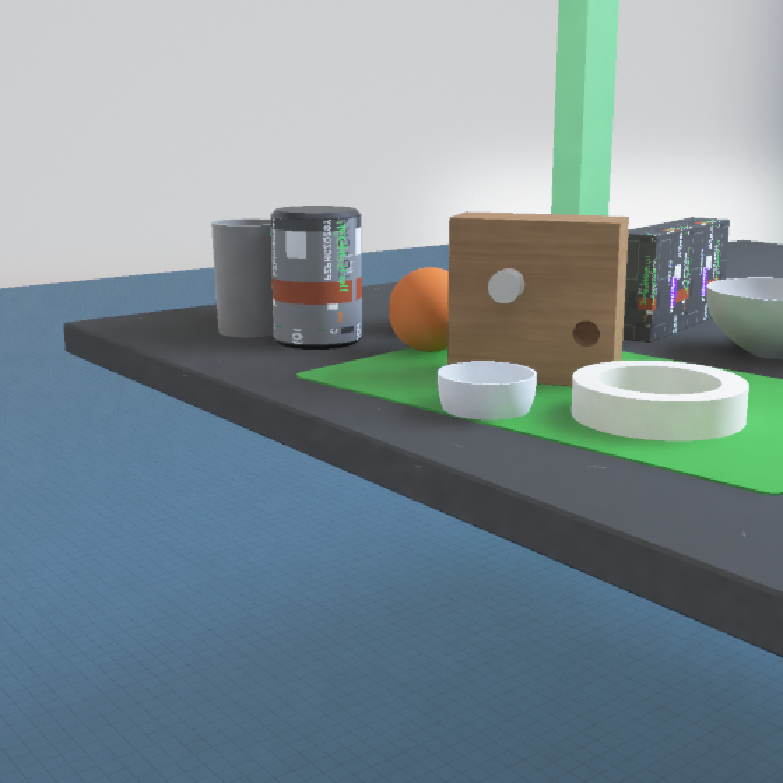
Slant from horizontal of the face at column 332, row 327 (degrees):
90
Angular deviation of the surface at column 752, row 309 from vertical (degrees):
7
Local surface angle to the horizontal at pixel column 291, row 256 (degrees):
90
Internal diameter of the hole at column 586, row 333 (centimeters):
2
